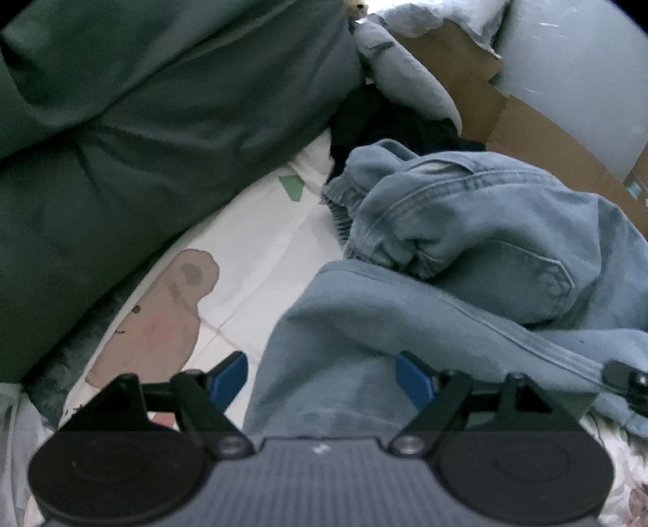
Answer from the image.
Query: How far does the spot at pixel (434, 427) lie from the point of view of this shot?
Result: Depth: 6.8 centimeters.
Query: Camera-to-spot at pixel (545, 270) range?
Result: That's 17.4 centimeters.
Query: If I'm looking through this camera, how far away is the spot at pixel (404, 85)?
Result: That's 41.3 centimeters.
Query: What is the distance between the camera and the spot at pixel (307, 60)?
Result: Maybe 33.9 centimeters.
Query: distance from camera to the spot at pixel (228, 41)?
Result: Depth: 24.4 centimeters.
